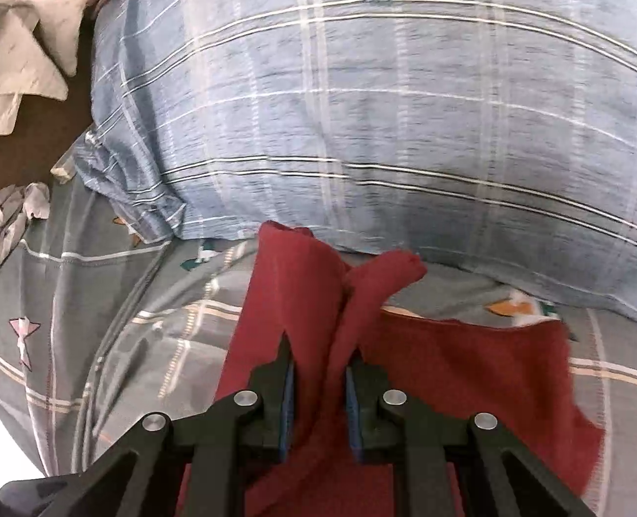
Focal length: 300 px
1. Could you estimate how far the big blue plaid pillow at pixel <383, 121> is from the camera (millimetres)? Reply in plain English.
Looks like 231mm.
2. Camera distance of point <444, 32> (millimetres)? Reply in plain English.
Maybe 166mm.
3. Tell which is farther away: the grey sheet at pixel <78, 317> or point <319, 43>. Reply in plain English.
The grey sheet at pixel <78, 317> is further.
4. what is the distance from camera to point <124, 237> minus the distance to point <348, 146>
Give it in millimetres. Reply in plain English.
The gap is 137mm.
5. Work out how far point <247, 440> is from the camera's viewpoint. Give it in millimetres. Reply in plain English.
Close to 61mm.
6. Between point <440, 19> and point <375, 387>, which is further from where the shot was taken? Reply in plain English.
Point <440, 19> is more distant.
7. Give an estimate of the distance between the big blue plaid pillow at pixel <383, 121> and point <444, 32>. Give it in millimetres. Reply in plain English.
I'd say 96mm.
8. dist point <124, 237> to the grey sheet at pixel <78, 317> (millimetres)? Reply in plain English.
145mm or so.
